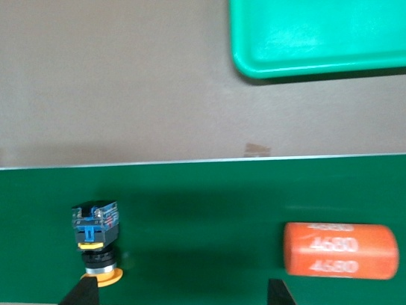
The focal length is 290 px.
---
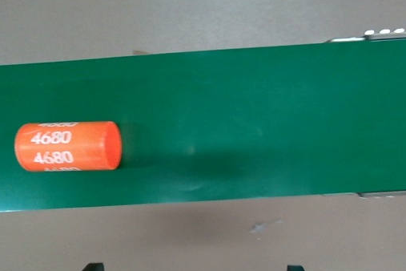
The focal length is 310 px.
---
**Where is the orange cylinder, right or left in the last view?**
left

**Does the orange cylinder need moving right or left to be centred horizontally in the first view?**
left

